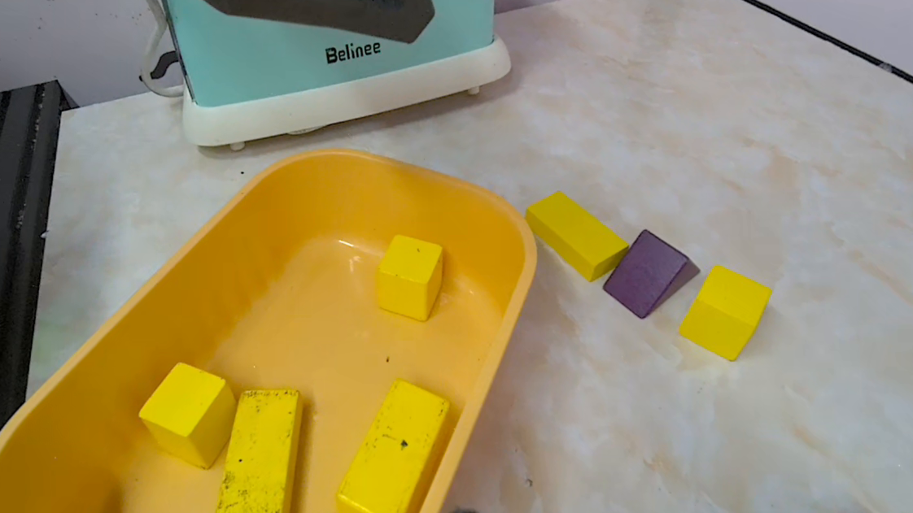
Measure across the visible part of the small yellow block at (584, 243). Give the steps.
True size ~ 6.3 cm
Edges: (534, 203), (614, 266)
Size in the image = sqrt((614 - 534)**2 + (266 - 203)**2) = 102 px
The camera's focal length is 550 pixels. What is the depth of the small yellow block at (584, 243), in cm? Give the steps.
Distance from the camera = focal length * true size / size in the image = 550 * 6.3 / 102 = 34.0 cm
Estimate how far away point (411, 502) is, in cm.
22.1
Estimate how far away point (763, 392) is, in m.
0.280
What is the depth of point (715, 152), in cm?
41.6
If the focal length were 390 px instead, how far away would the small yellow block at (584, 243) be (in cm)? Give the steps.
Distance from the camera = focal length * true size / size in the image = 390 * 6.3 / 102 = 24.1 cm
